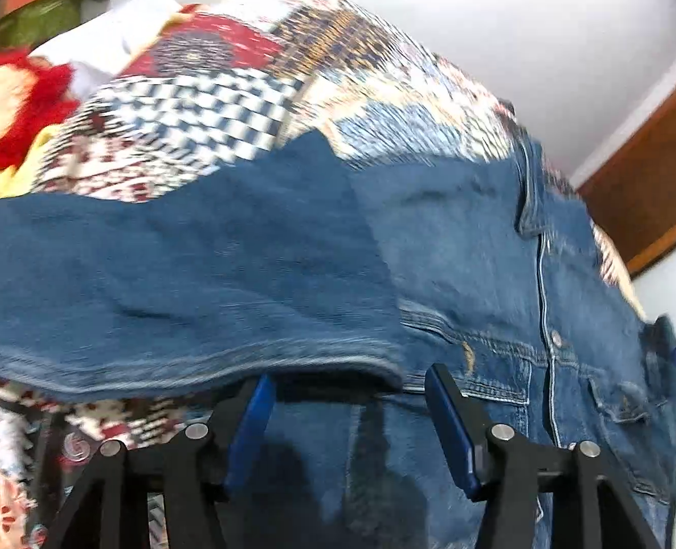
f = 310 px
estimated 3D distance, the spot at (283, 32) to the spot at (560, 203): 18.1 inches
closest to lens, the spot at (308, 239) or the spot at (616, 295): the spot at (308, 239)
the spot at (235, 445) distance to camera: 2.7 inches
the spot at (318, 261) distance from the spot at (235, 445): 4.8 inches
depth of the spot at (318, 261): 7.0 inches
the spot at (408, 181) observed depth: 8.8 inches
